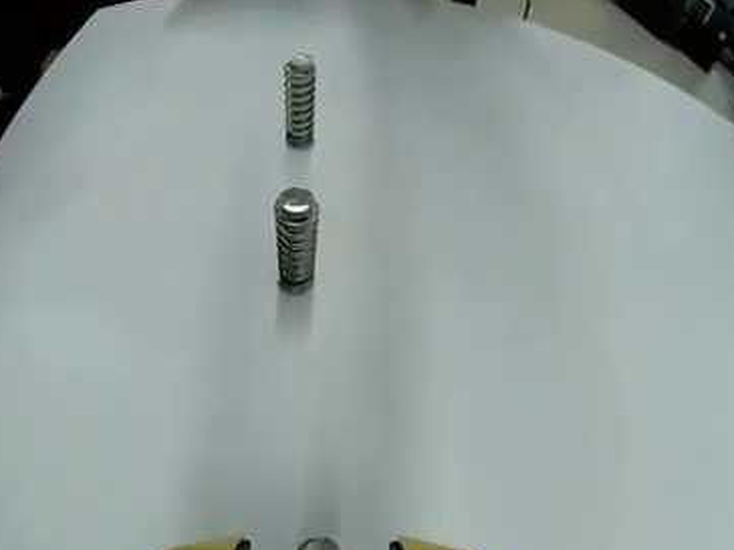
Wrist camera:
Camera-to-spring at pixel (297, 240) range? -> 15.9 centimetres
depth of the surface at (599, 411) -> 18.7 centimetres
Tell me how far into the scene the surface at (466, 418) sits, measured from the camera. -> 17.5 centimetres
